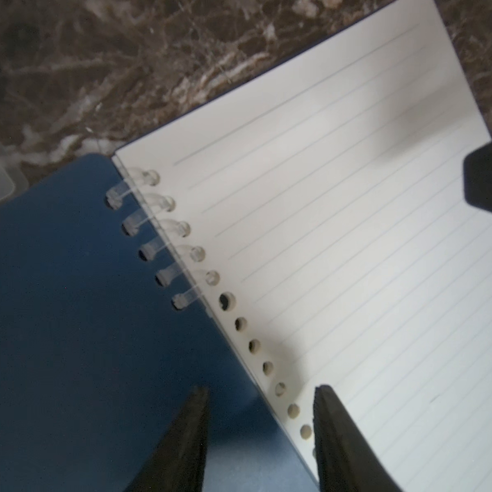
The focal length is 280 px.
Q: Would lifting the blue cover at pixel <37, 357> straight up in the picture leave it on the left side of the image?
A: yes
Q: To move the blue cover at pixel <37, 357> toward the middle of the image, do I slide it left or right?
A: right
